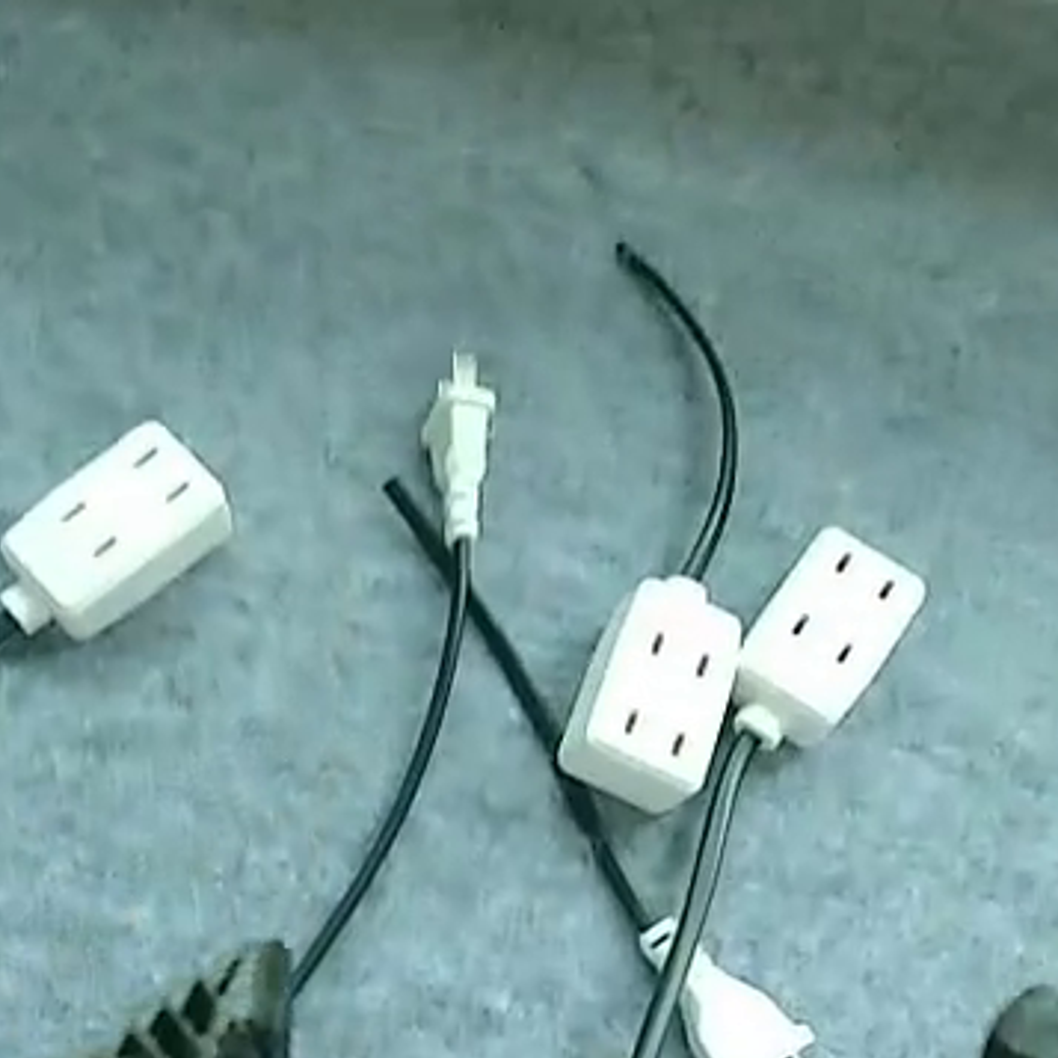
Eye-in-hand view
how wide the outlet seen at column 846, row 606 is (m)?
0.029 m
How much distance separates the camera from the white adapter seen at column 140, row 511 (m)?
0.309 m
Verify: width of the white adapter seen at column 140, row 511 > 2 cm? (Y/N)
Y
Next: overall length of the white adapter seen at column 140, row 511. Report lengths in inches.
2.2 in
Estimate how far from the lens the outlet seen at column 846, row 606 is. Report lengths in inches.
12.3 in
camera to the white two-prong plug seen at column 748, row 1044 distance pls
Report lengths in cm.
27.9 cm
